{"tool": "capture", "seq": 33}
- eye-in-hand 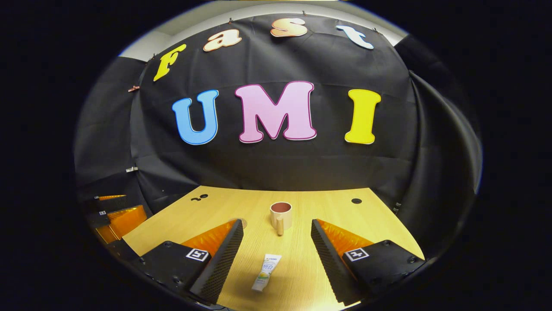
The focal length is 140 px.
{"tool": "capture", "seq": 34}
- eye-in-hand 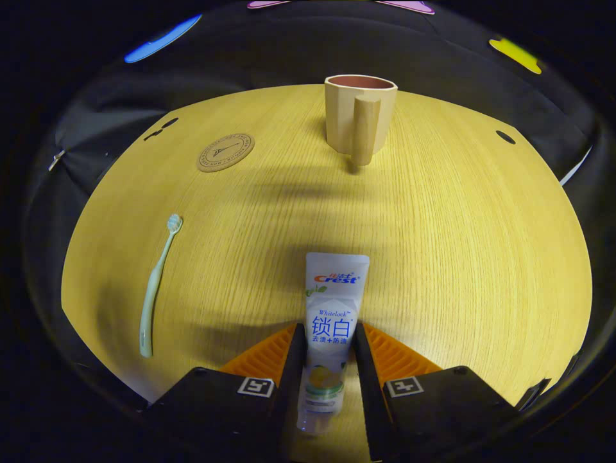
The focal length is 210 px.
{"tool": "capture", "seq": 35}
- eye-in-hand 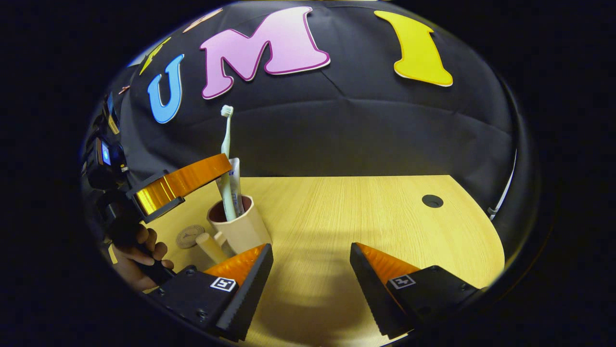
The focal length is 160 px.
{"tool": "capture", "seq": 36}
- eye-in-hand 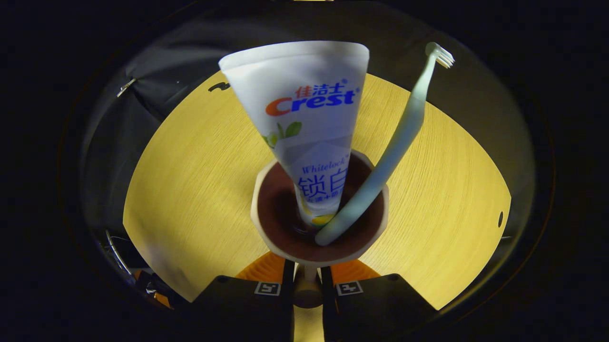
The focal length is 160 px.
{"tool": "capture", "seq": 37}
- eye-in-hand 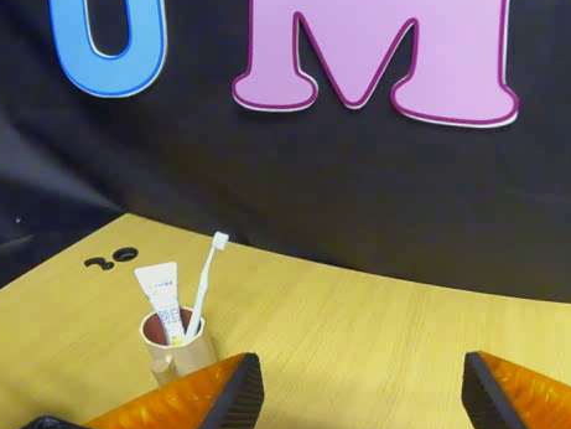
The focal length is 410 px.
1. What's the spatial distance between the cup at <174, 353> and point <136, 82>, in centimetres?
45
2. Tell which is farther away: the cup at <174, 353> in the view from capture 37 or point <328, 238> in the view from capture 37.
point <328, 238> in the view from capture 37
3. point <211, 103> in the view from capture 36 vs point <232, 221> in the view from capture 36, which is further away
point <211, 103> in the view from capture 36
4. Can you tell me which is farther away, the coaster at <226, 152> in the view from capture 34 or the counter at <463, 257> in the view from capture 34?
coaster
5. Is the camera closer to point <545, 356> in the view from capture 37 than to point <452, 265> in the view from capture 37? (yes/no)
Yes.
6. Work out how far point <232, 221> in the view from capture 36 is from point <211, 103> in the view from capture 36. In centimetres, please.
30
